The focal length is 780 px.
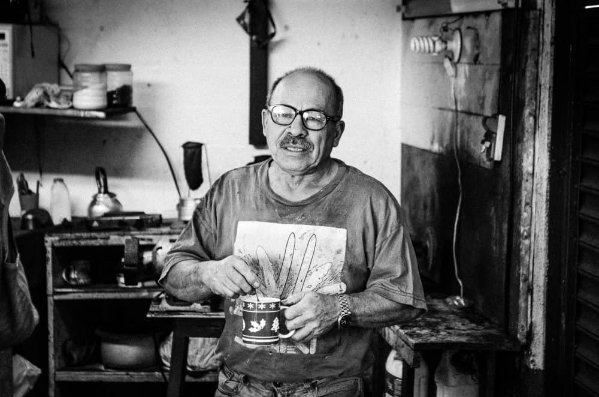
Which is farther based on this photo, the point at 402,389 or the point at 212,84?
the point at 212,84

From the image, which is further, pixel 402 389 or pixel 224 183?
pixel 402 389

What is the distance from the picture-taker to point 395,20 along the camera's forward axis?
4.30 metres

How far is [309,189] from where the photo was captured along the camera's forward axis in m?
2.34

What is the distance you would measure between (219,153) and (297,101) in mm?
2111

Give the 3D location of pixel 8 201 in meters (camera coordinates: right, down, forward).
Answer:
(-0.84, 0.01, 2.26)

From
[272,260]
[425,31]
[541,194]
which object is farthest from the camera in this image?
[425,31]

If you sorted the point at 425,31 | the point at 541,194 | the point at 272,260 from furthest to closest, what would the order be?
the point at 425,31 > the point at 541,194 > the point at 272,260

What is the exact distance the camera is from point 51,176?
4.36 metres

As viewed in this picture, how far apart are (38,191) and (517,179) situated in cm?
259

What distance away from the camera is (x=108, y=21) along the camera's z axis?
4250 mm

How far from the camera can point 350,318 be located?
6.97 feet

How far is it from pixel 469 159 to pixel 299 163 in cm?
130

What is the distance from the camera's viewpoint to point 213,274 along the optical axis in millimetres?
2148

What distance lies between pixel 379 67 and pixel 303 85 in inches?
83.4

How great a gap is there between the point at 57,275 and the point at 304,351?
2.03 metres

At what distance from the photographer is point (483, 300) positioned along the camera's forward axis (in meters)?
3.27

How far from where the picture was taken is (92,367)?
3947mm

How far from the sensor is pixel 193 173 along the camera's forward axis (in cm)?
409

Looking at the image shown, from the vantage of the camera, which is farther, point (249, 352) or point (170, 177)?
point (170, 177)

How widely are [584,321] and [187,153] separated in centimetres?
219

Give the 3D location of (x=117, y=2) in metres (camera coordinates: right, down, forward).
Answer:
(-0.99, -1.07, 4.24)

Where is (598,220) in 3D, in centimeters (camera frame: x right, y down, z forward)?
(98, 7, 254)
